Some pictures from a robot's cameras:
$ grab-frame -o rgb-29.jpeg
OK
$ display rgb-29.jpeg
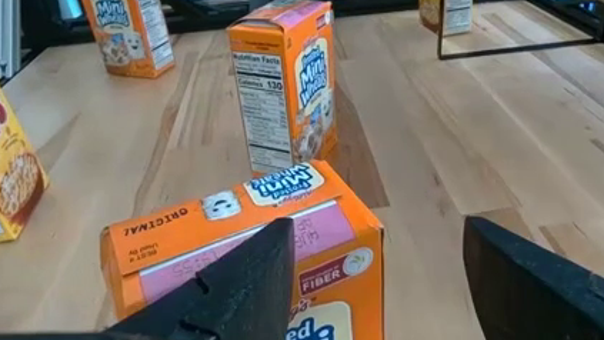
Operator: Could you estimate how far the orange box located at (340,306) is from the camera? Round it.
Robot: Around 14 cm.
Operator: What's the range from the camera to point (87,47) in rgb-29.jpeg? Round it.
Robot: Around 67 cm.
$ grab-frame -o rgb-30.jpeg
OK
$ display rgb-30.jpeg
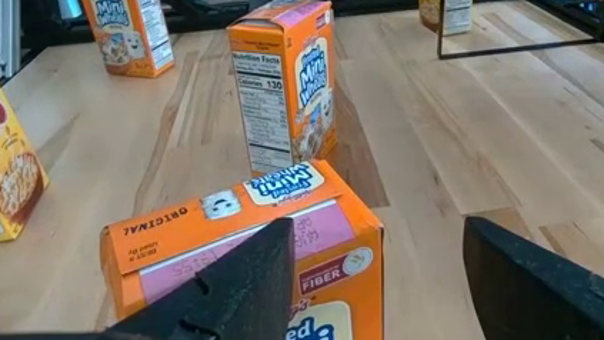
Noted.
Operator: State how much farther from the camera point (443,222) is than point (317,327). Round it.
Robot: Around 16 cm.
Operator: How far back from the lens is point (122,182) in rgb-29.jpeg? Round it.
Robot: Around 38 cm.
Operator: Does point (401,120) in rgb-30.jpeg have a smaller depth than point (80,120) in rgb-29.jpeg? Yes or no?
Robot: Yes.
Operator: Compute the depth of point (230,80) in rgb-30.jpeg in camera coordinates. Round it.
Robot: Around 53 cm.
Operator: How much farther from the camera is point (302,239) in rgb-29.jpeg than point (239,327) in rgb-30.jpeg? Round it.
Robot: 6 cm.
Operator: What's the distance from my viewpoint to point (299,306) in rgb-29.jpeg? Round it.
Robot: Around 13 cm.
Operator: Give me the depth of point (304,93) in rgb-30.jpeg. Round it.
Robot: Around 32 cm.
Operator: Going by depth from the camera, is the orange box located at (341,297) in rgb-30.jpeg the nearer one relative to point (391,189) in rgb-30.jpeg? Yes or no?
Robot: Yes.
